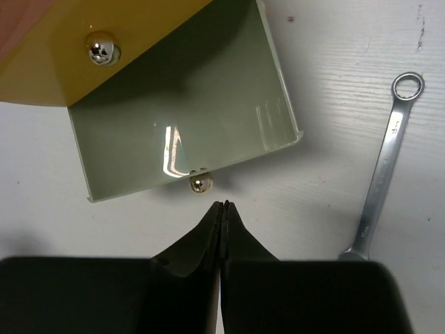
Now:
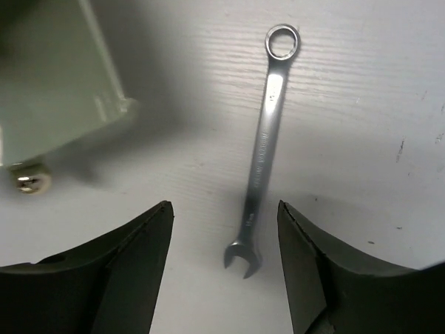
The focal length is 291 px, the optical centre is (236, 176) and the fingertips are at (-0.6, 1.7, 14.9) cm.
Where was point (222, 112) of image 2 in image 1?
[346, 140]
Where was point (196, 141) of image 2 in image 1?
[321, 163]
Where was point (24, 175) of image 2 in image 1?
[198, 180]
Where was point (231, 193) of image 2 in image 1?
[346, 208]
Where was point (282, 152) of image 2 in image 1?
[398, 176]
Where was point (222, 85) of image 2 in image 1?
[349, 119]
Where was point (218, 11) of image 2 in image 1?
[350, 60]
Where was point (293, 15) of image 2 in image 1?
[418, 64]
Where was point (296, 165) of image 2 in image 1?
[412, 187]
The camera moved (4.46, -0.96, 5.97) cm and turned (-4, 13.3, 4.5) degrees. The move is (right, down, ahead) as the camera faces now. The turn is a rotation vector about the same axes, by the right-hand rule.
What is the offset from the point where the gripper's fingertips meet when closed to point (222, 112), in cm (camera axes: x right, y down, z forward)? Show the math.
Match in image 1: (346, 140)
Lens distortion: small
With the camera's turn undone = (346, 140) rotated by (4, -13.3, -4.5) degrees = (271, 116)
Disparity in x = 271 - 222 = 49 px
Pixels from centre = 271 - 236 = 35 px
Depth = (focal length * move right - pixels from centre * move ahead) / disparity = (291 * 4.46 - 35 * 5.97) / 49 = (1297.86 - 208.95) / 49 = 1088.91 / 49 = 22.2 cm
Right of the camera = (x - centre x) * depth / focal length = (222 - 236) * 22.2 / 291 = -1.1 cm
Down from the camera = (y - centre y) * depth / focal length = (112 - 176) * 22.2 / 291 = -4.9 cm
From the fingertips = (right, down, depth) - fingertips = (-1.1, -4.9, 22.2) - (-0.6, 1.7, 14.9) = (-0.5, -6.6, 7.3) cm
Between the fingers? no
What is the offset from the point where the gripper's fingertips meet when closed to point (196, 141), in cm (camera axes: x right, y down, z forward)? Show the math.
Match in image 1: (321, 163)
Lens distortion: small
With the camera's turn undone = (321, 163) rotated by (4, -13.3, -4.5) degrees = (249, 140)
Disparity in x = 249 - 196 = 53 px
Pixels from centre = 249 - 236 = 13 px
Depth = (focal length * move right - pixels from centre * move ahead) / disparity = (291 * 4.46 - 13 * 5.97) / 53 = (1297.86 - 77.61) / 53 = 1220.25 / 53 = 23.0 cm
Right of the camera = (x - centre x) * depth / focal length = (196 - 236) * 23.0 / 291 = -3.2 cm
Down from the camera = (y - centre y) * depth / focal length = (141 - 176) * 23.0 / 291 = -2.8 cm
From the fingertips = (right, down, depth) - fingertips = (-3.2, -2.8, 23.0) - (-0.6, 1.7, 14.9) = (-2.6, -4.5, 8.1) cm
Between the fingers? no
